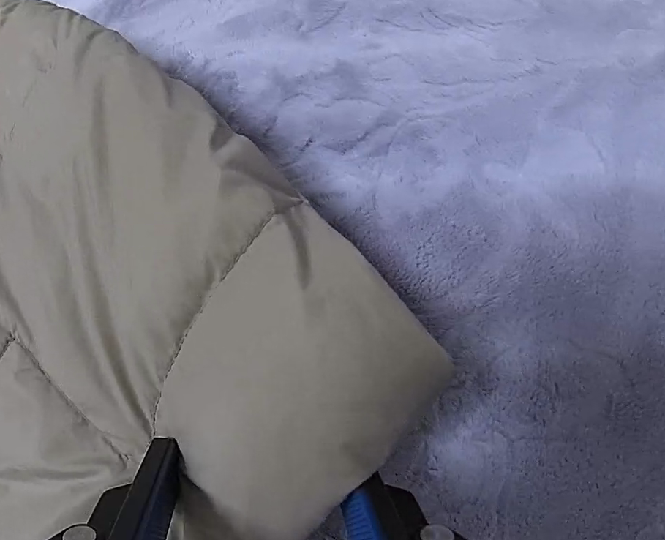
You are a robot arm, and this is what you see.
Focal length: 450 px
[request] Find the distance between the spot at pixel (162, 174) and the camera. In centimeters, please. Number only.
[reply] 13.0
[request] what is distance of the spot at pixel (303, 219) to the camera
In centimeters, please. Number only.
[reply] 11.5
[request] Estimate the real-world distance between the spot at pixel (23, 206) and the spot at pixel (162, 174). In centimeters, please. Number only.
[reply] 8.0
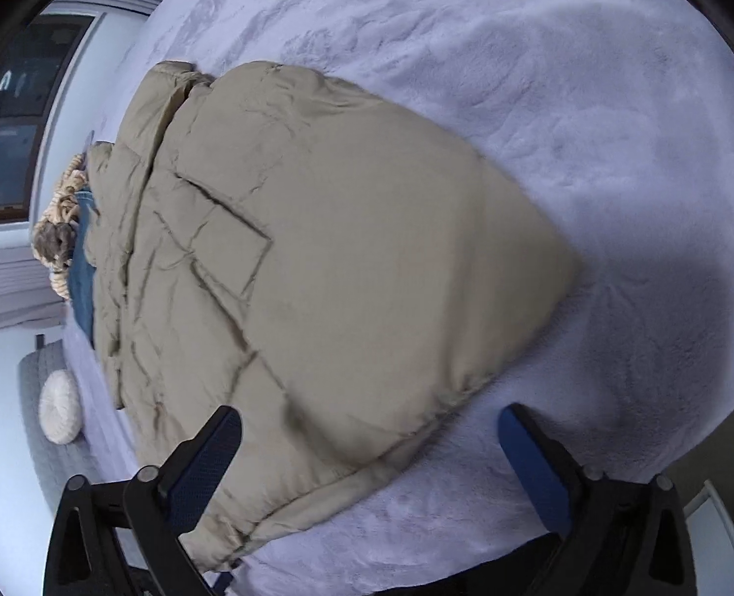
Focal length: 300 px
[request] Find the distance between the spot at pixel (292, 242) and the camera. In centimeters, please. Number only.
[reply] 11.9
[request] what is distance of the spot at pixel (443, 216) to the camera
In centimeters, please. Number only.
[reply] 8.7
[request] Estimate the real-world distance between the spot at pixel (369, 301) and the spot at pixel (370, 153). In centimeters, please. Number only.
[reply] 5.2
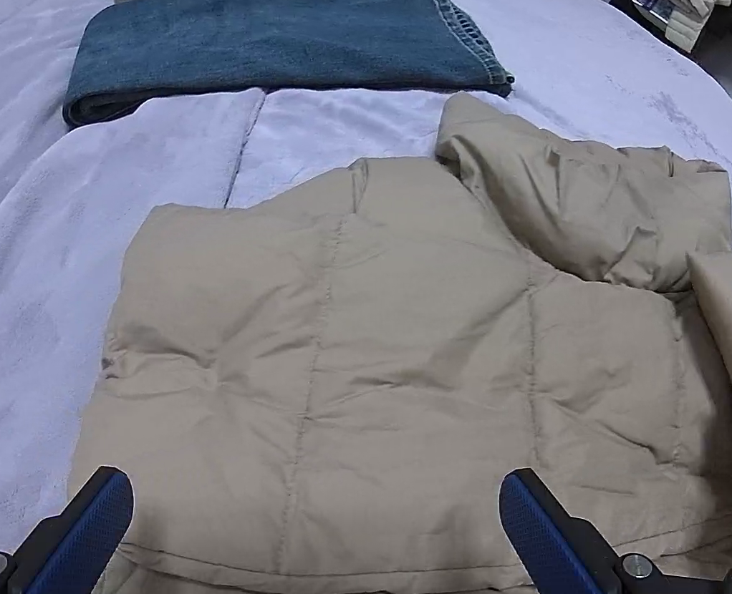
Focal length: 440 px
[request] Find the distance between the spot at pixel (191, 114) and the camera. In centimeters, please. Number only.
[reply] 30.5
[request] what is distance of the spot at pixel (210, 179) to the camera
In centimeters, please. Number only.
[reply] 27.1
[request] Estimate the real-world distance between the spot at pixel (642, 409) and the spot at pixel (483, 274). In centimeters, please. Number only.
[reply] 10.2
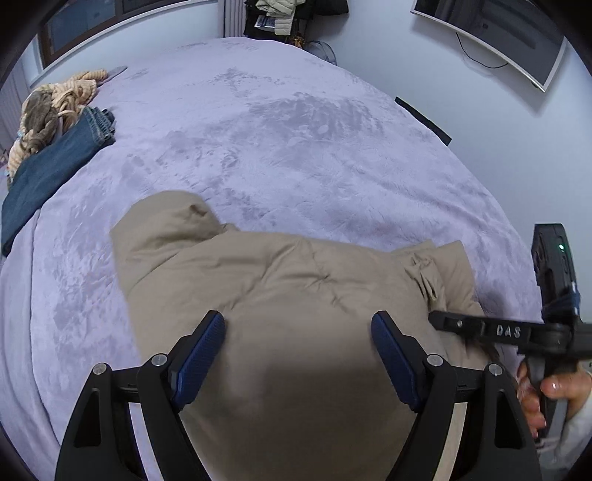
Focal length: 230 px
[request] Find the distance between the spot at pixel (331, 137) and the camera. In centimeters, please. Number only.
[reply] 35.6
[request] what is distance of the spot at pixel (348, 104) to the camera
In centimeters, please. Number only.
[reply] 39.9
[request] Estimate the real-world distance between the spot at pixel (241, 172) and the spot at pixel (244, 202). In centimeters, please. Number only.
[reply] 5.6
